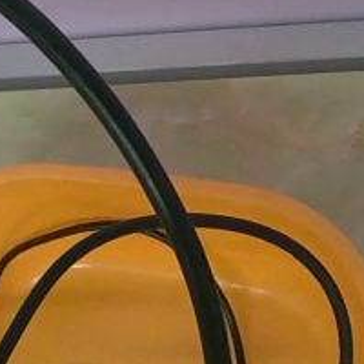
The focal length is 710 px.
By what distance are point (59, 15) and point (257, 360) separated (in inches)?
7.68

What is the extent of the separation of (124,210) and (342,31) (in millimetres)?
151

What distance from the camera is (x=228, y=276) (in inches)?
10.48

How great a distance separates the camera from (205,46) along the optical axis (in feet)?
1.118

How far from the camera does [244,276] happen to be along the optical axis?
263mm

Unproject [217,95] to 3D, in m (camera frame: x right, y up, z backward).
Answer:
(0.016, 0.039, -0.317)

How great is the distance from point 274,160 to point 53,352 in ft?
0.384

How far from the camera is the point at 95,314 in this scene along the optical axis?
278mm

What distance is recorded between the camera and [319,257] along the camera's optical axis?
215mm

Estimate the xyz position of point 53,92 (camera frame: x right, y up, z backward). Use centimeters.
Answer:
(-6.0, 4.2, -33.3)

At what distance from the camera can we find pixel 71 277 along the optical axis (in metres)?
0.285

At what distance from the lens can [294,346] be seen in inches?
10.11

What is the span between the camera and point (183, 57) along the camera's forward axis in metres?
0.341

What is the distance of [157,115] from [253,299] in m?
0.098

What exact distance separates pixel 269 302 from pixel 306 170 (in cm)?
6.1

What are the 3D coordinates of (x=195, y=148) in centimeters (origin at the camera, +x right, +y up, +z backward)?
(0.6, 1.5, -30.8)

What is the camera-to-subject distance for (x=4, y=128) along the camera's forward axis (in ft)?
1.082

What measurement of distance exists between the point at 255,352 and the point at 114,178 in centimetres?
8.4
